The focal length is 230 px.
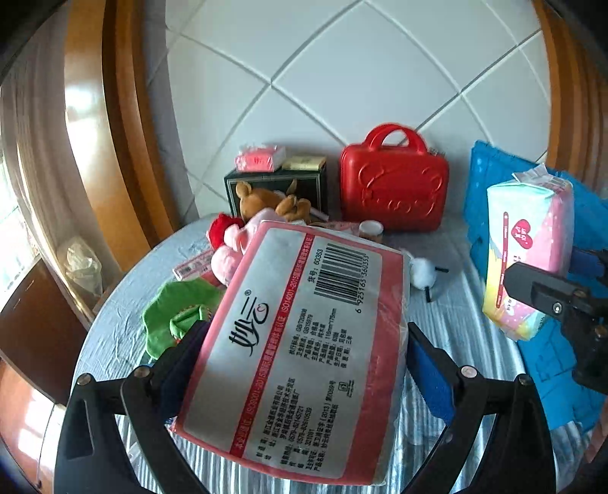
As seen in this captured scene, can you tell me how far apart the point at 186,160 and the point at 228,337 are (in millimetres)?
800

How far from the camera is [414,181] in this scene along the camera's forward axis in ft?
1.698

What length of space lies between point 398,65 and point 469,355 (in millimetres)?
733

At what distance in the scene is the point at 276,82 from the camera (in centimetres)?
51.4

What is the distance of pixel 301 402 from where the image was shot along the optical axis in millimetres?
70

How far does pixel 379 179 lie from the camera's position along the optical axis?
531mm

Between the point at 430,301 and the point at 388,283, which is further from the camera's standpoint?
the point at 430,301

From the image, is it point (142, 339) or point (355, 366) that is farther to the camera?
point (142, 339)

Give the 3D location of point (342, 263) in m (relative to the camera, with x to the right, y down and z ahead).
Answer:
(0.018, 0.005, 0.103)

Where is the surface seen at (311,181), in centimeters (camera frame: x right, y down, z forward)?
(2.7, -18.1, 57.3)

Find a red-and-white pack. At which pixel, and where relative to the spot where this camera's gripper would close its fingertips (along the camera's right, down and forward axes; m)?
[322,296], offset (0.009, -0.017, -0.037)

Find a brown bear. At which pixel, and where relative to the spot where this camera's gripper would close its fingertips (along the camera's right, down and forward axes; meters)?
(266, 201), offset (-0.078, -0.150, 0.381)

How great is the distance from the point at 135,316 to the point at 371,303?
0.559 metres

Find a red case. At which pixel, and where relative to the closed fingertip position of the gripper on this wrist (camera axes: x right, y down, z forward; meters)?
(391, 182), offset (0.225, -0.209, 0.401)

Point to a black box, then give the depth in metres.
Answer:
(273, 182), 0.577 metres

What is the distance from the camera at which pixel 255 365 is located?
77mm

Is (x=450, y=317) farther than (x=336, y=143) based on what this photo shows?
No

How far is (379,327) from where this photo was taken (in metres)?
0.088

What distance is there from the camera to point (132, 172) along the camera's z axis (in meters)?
0.634

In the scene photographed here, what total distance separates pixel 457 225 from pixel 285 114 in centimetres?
61.6

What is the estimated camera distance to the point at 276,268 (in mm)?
100
